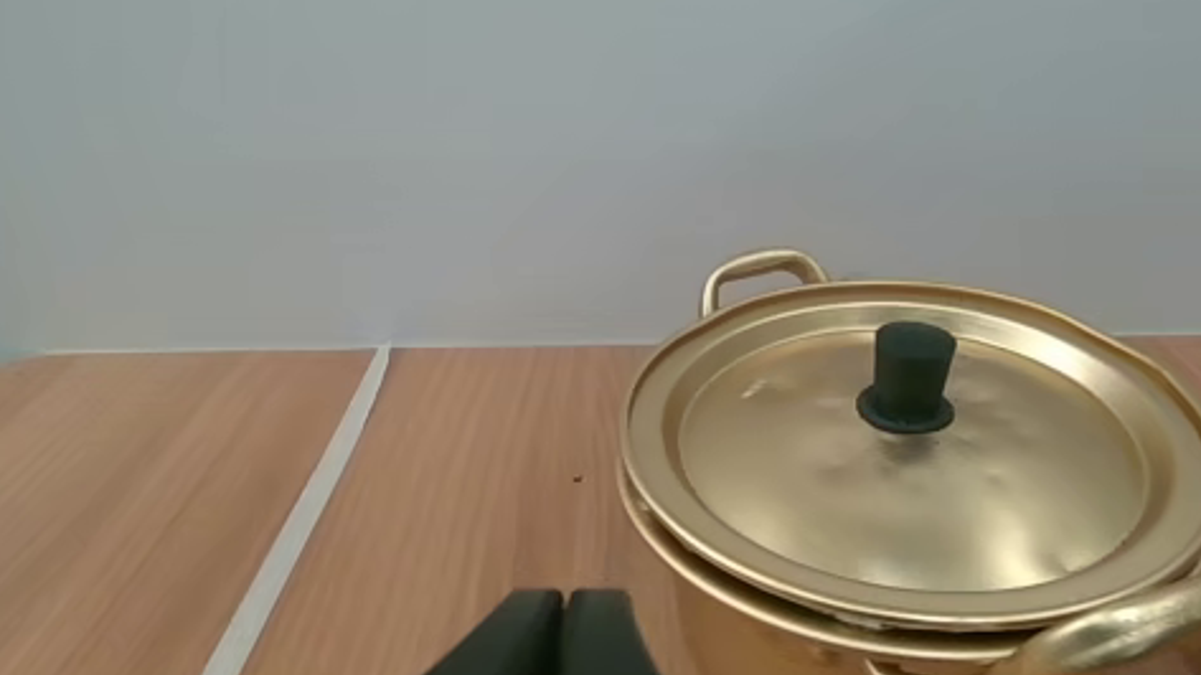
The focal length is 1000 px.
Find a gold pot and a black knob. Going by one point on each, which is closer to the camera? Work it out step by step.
Gold pot: pixel (925, 617), depth ≈ 22.1 cm
Black knob: pixel (910, 379), depth ≈ 27.2 cm
Compare the depths: 22.1 < 27.2
Closer to the camera: gold pot
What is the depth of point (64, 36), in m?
0.430
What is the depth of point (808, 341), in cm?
34.6
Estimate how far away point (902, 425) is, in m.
0.278
